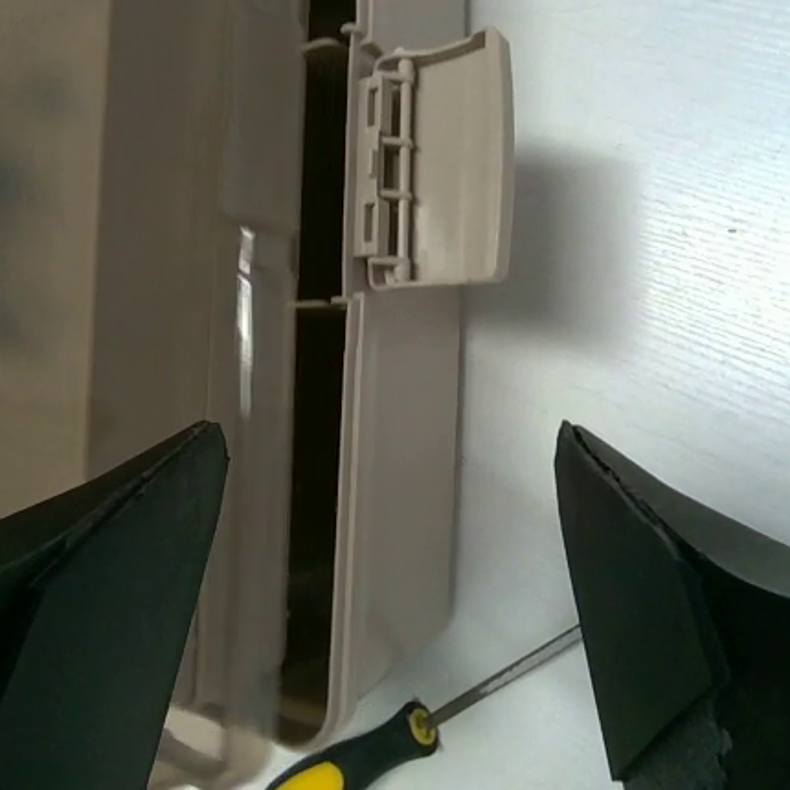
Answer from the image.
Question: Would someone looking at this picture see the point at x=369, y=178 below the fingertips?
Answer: no

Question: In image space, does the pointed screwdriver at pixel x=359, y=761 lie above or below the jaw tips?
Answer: below

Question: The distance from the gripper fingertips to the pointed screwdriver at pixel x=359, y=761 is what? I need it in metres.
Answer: about 0.271 metres

